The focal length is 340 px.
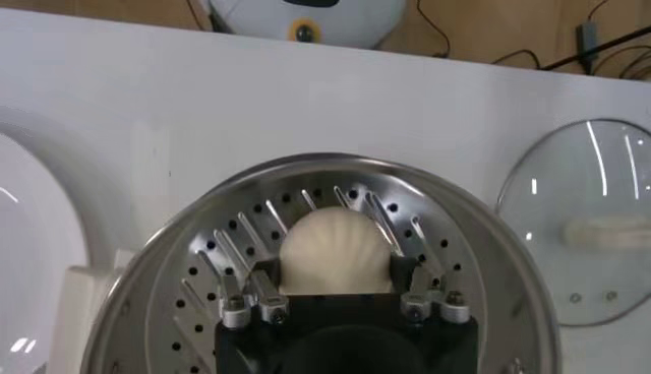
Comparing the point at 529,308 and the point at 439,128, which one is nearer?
the point at 529,308

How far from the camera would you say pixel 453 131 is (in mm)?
437

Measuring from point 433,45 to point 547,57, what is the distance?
46.5cm

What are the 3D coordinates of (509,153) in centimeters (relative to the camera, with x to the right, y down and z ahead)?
(24.0, -4.9, 44.9)

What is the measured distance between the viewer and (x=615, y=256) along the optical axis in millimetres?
453

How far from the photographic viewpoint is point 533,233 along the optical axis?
17.74 inches

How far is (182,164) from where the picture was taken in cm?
39.5

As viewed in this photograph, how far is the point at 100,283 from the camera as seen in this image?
0.202 meters

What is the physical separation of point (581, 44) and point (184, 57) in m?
1.482

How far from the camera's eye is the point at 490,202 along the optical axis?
17.68 inches

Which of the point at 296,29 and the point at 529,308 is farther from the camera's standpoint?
the point at 296,29

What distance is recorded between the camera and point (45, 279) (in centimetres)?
38.1

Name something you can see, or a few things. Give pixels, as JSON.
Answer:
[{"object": "tray", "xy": [448, 285]}, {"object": "baozi", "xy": [336, 237]}]

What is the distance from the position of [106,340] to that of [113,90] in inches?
11.58

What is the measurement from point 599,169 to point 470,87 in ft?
0.719

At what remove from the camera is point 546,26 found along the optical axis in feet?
4.124

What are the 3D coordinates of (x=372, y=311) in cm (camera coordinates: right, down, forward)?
(2.0, 5.5, 15.5)

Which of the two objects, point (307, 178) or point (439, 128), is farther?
point (439, 128)
